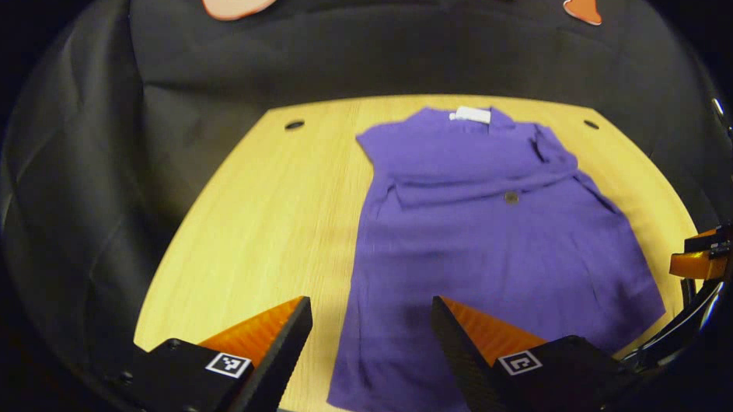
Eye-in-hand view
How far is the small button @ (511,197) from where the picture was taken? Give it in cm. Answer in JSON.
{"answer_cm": 33.4}

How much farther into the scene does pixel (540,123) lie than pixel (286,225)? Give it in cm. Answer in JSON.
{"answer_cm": 15.5}

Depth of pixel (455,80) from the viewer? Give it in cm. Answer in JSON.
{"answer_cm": 60.7}

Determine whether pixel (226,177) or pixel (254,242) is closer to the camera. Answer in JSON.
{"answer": "pixel (254,242)"}

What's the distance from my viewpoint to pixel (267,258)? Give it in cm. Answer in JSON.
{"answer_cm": 32.2}

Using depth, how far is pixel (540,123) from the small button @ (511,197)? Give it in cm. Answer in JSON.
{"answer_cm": 39.0}

